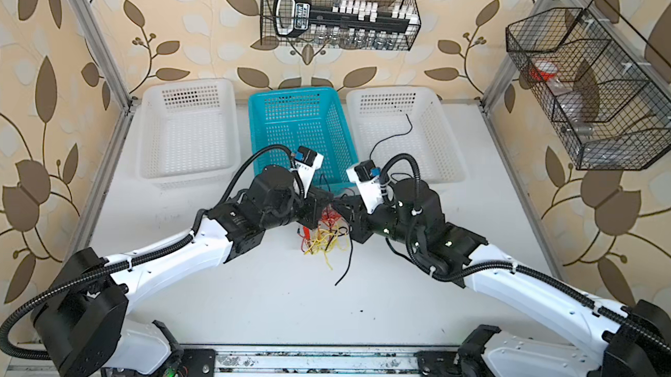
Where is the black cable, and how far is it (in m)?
(406, 133), 1.123 m
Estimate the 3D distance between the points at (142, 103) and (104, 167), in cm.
22.9
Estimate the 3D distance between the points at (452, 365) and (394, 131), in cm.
62.0
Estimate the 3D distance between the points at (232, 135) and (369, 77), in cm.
47.3
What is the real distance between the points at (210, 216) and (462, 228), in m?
0.40
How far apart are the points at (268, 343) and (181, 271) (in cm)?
38.0
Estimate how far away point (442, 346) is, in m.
0.79
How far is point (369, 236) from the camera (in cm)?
71.4
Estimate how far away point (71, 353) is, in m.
0.42
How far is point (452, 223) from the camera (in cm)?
64.0
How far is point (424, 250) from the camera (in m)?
0.60
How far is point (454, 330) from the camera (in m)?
0.81
